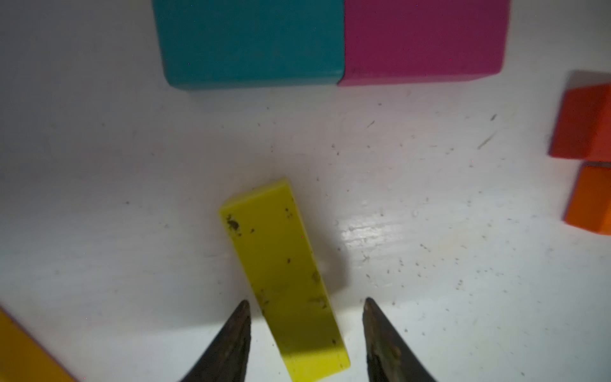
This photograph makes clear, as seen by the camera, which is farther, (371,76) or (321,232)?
(321,232)

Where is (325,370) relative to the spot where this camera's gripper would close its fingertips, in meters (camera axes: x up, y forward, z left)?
(-0.029, 0.004, -0.010)

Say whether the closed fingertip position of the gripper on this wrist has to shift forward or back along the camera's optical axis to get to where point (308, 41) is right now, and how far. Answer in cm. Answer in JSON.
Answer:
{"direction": "back", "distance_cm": 2.6}

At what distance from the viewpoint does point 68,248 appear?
9.1cm

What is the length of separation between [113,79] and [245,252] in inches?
3.05

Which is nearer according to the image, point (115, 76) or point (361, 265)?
point (115, 76)

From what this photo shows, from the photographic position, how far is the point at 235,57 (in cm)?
6.9

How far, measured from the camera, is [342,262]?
4.08 inches

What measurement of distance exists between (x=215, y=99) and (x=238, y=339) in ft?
0.28

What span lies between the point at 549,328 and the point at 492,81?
0.14 meters

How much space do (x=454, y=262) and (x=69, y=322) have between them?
0.18 meters

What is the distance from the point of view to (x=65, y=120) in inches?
3.16

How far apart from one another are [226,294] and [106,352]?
6.5 cm

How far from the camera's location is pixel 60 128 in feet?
0.27

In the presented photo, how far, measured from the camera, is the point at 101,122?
0.08 meters

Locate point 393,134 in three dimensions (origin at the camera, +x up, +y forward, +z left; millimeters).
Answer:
(21, 89, -37)

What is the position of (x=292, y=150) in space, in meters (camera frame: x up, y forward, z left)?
(0.014, 0.089, 0.005)

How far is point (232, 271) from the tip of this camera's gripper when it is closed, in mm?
37

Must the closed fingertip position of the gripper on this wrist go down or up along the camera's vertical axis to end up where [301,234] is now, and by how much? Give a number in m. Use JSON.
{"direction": "up", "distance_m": 0.033}

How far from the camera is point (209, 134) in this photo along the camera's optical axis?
84 mm

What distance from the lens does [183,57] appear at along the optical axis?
2.66 inches

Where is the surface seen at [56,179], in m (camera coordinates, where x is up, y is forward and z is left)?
(0.003, 0.084, 0.098)

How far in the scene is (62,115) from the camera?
80mm
